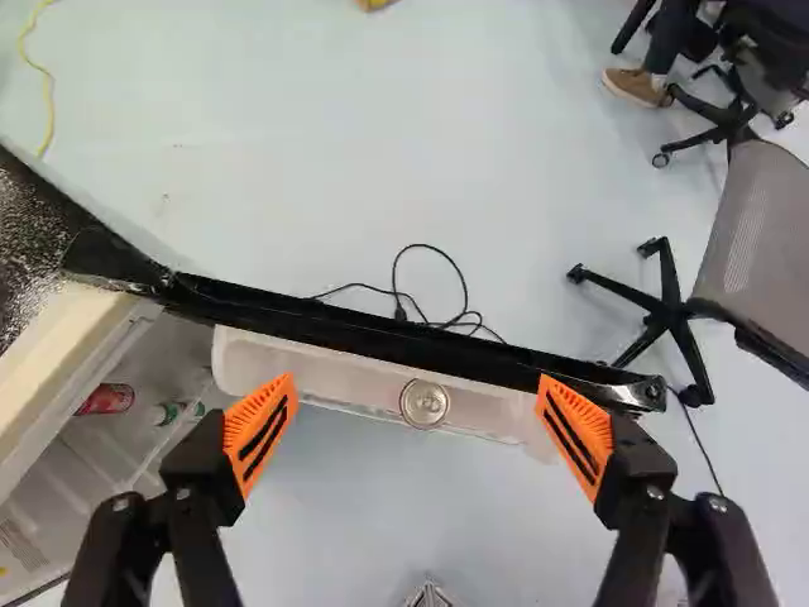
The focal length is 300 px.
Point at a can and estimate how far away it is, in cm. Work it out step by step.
Position in the image: (424, 402)
Edges: (398, 399), (447, 411)
Size in the image = √((447 - 398)² + (411 - 399)²) = 50 px
Real size ≈ 5.4 cm
Depth = focal length × real size / size in the image = 300 × 5.4 / 50 = 32.4 cm
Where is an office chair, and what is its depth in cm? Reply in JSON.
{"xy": [670, 310], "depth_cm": 98.6}
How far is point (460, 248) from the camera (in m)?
1.187
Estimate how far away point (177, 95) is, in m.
1.288
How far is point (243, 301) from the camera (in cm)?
27.3
